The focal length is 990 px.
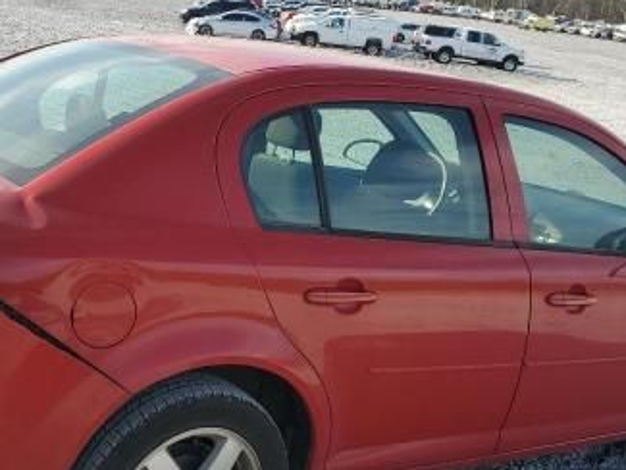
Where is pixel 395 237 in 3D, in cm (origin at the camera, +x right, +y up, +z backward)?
(27, -1, -325)

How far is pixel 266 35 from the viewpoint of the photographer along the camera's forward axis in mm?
40760

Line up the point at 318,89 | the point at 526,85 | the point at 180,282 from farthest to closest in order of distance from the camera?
the point at 526,85 → the point at 318,89 → the point at 180,282

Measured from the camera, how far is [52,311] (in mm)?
2501

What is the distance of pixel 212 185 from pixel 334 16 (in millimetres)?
39375

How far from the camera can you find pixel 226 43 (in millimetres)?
3730

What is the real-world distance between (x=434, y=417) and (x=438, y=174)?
2.77ft

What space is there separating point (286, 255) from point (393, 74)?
3.05ft

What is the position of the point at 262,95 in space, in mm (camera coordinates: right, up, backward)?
(-155, 425, -3075)

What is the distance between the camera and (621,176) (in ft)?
13.7

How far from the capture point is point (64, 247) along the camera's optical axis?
254 cm

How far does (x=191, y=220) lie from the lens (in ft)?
9.16

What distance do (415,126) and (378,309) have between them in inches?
28.7

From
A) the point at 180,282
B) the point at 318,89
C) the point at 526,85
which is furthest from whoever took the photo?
the point at 526,85

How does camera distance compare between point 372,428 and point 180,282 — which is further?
point 372,428

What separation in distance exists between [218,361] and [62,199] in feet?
2.04

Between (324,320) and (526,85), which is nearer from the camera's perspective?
(324,320)

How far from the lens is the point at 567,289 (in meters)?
3.68

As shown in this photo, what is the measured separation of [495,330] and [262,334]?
0.99 metres

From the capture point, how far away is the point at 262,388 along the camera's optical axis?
10.2ft

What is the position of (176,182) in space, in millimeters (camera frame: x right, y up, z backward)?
(-388, 149, -2810)

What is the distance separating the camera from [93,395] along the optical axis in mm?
2564
